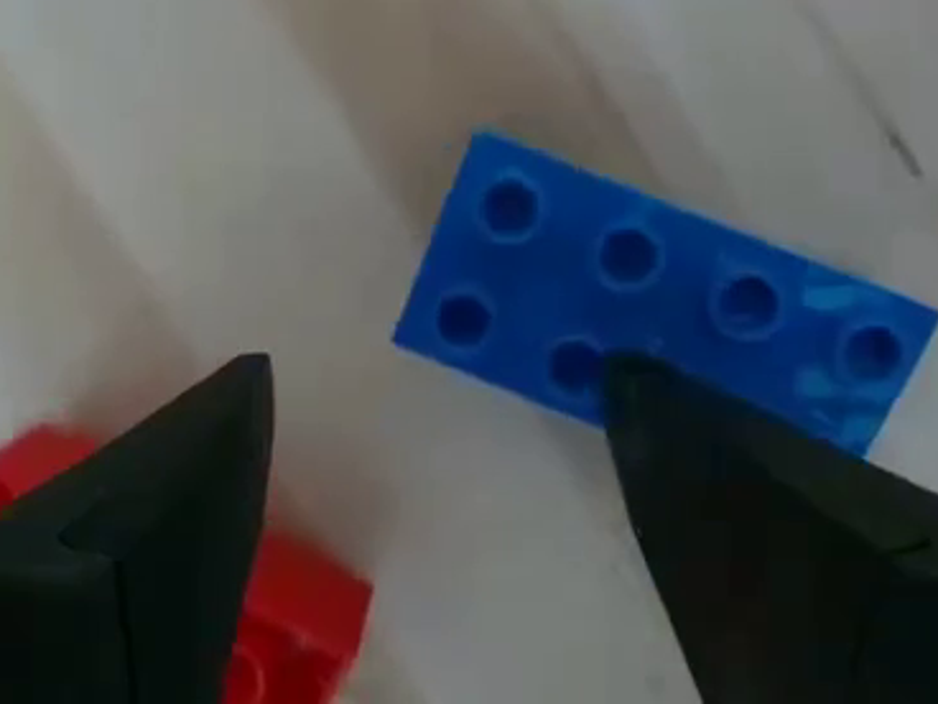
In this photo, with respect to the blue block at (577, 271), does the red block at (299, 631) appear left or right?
left

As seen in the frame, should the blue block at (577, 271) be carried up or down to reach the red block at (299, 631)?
down

